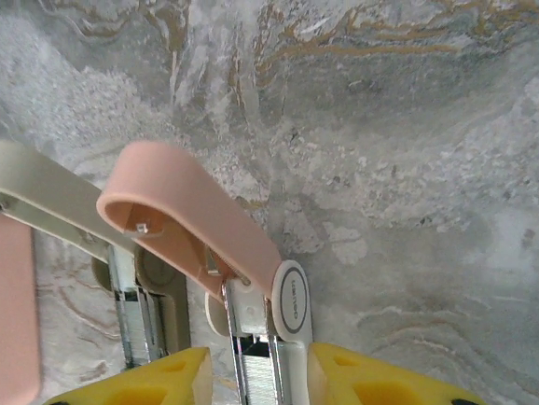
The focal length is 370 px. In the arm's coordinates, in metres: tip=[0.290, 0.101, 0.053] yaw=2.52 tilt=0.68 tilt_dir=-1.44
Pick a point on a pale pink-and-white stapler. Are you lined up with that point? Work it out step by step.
Pale pink-and-white stapler: at (278, 299)
Where the gripper would land if lowered vertically: (296, 338)
Error right in the picture ~ -0.002 m
Error up in the picture ~ 0.013 m
Picture right, in the arm's axes = (cos(yaw), sin(yaw)) = (cos(2.52), sin(2.52)) = (-0.813, 0.582)
Picture up, in the arm's axes = (-sin(yaw), cos(yaw)) = (-0.582, -0.813)
Move = error right * picture right + error up * picture up = -0.002 * (-0.813, 0.582) + 0.013 * (-0.582, -0.813) = (-0.006, -0.012) m
Target = tip + move = (0.290, 0.101) + (-0.006, -0.012) = (0.284, 0.089) m
Distance to move = sqrt((-0.006)**2 + (-0.012)**2) = 0.013 m
Lined up (within 0.02 m)? 0.013 < 0.02, so yes
